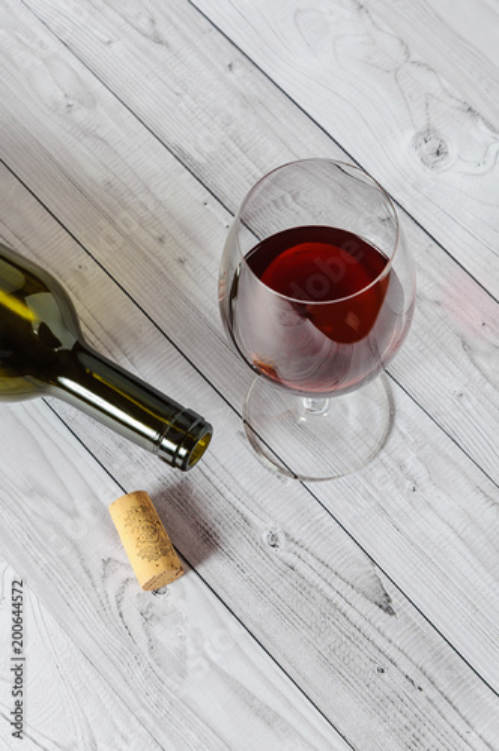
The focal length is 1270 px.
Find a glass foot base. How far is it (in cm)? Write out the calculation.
Position in the image: (317, 428)
Opposite edges: (247, 433), (391, 425)
Apparent size = √((391 - 247)² + (433 - 425)²) = 144 px
Real size ≈ 7.2 cm
Distance from the camera = focal length · real size / apparent size = 1270 · 7.2 / 144 = 63.5 cm
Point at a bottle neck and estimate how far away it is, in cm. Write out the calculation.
Position in the image: (130, 406)
Opposite edges: (57, 358), (203, 452)
Apparent size = √((203 - 57)² + (452 - 358)²) = 174 px
Real size ≈ 7.6 cm
Distance from the camera = focal length · real size / apparent size = 1270 · 7.6 / 174 = 55.5 cm
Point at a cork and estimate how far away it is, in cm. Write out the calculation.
Position in the image: (145, 541)
Opposite edges: (125, 496), (166, 585)
Apparent size = √((166 - 125)² + (585 - 496)²) = 98 px
Real size ≈ 4.6 cm
Distance from the camera = focal length · real size / apparent size = 1270 · 4.6 / 98 = 59.6 cm
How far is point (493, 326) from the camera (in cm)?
63.4
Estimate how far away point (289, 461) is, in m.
0.626
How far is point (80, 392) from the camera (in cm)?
57.5
